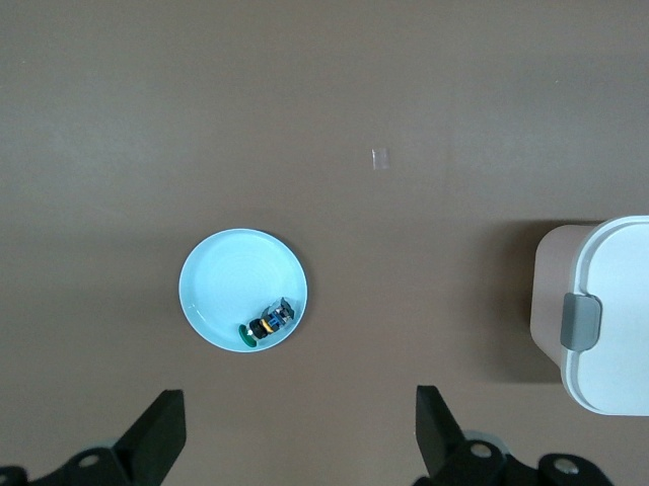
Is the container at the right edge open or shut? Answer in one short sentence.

The container is shut.

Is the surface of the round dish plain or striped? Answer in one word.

Plain

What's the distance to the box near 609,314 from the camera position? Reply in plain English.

Estimated at 433 millimeters.

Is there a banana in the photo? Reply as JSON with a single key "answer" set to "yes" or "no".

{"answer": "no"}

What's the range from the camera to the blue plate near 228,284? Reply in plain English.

About 581 millimeters from the camera.

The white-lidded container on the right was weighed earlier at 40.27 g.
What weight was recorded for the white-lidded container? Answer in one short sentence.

The recorded weight was 40.27 g.

